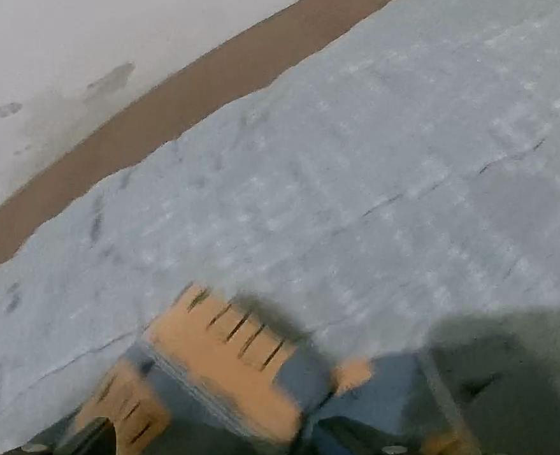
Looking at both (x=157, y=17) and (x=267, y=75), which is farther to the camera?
(x=157, y=17)

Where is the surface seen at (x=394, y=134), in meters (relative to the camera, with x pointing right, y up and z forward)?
(0.069, 0.058, 0.281)

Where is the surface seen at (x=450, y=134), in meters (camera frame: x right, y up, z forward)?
(0.096, 0.055, 0.254)

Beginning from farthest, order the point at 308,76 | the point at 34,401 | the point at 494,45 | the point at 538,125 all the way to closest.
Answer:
the point at 308,76
the point at 494,45
the point at 34,401
the point at 538,125

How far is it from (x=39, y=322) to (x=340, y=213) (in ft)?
0.83

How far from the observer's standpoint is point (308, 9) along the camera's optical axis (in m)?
0.97

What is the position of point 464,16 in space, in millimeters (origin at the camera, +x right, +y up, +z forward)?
(154, 178, 346)

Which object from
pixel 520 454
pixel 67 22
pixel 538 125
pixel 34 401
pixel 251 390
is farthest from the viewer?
pixel 67 22

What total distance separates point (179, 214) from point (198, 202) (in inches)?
0.65

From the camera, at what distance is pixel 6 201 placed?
123.0 centimetres

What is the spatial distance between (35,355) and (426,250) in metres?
0.27

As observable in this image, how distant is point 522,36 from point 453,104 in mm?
91

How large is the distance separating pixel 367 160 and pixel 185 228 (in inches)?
5.22

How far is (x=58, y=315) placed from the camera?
32.8 cm

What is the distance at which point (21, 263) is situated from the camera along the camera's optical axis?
476 millimetres

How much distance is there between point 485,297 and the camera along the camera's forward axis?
16.6 cm

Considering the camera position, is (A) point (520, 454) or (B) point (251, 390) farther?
(B) point (251, 390)

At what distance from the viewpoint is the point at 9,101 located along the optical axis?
3.783 ft

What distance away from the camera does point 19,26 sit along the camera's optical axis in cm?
105.4

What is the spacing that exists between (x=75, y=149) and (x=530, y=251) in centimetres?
117.5

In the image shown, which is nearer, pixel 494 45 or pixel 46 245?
pixel 494 45

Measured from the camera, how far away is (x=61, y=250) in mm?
417

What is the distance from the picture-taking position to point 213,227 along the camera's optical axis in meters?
0.30
